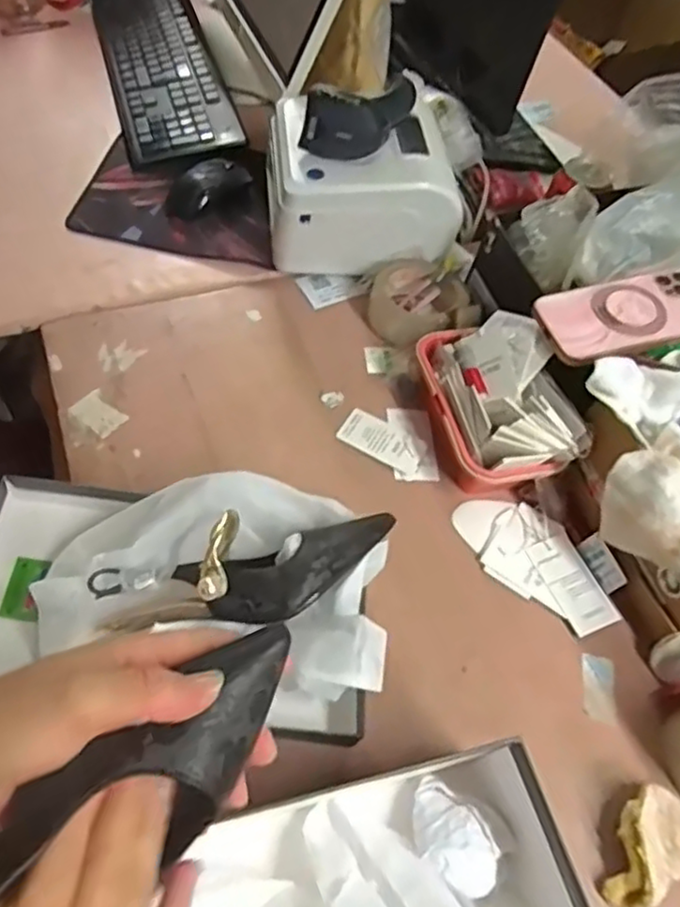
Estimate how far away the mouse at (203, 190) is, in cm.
82.4
